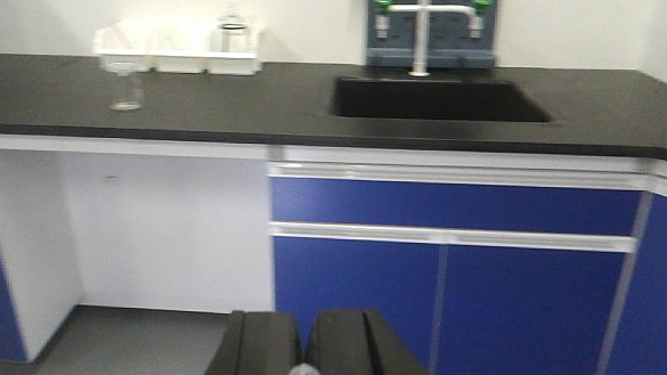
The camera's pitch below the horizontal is 25 degrees.
